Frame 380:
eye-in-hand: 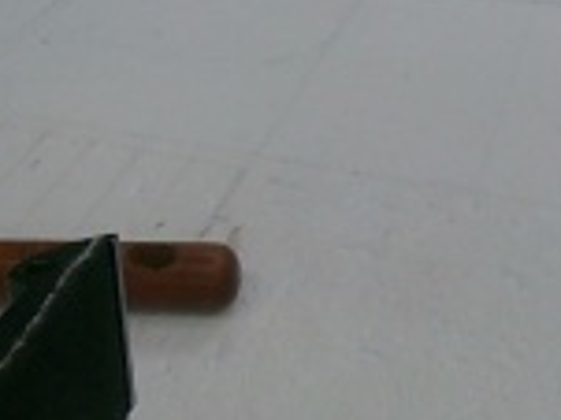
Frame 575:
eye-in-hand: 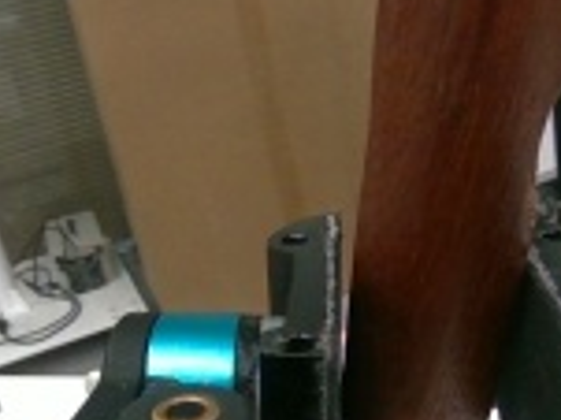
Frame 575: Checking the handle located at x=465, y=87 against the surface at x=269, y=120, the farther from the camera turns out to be the surface at x=269, y=120.
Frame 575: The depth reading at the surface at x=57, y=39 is 251.0 centimetres.
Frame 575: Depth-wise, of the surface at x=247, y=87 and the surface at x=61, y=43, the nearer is the surface at x=247, y=87.
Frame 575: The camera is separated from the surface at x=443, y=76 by 8.2 centimetres.
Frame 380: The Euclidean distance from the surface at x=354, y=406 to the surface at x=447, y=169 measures 9.5 centimetres.
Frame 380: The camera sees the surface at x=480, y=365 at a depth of 20.1 centimetres.
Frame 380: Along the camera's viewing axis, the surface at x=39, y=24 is 35.9 centimetres out.
